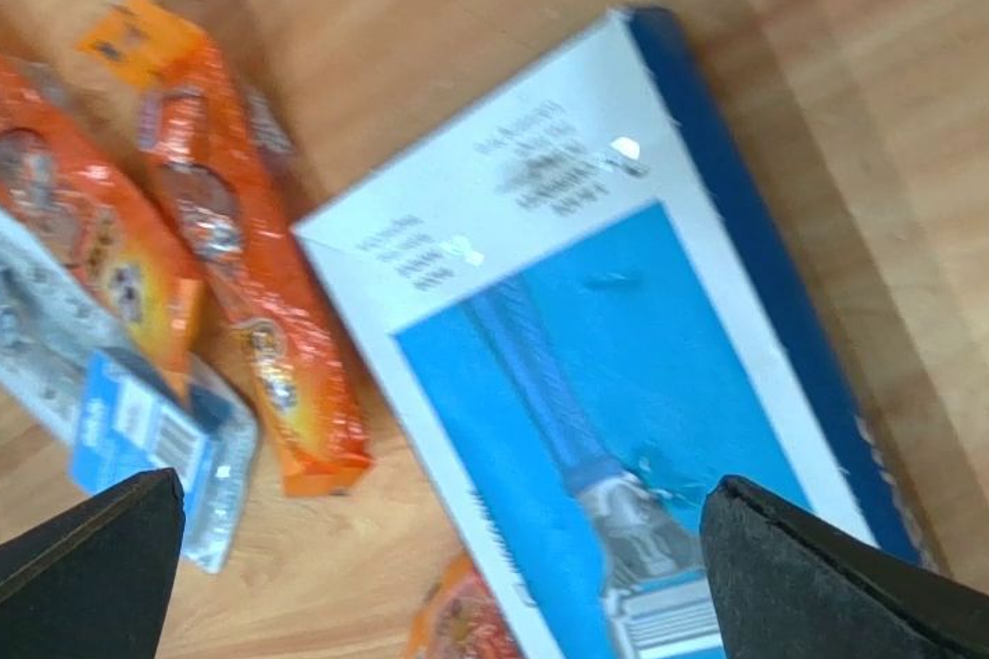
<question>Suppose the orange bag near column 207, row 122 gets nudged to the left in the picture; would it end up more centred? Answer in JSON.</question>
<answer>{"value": "no"}</answer>
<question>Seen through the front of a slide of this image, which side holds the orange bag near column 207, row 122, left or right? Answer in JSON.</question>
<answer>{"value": "left"}</answer>
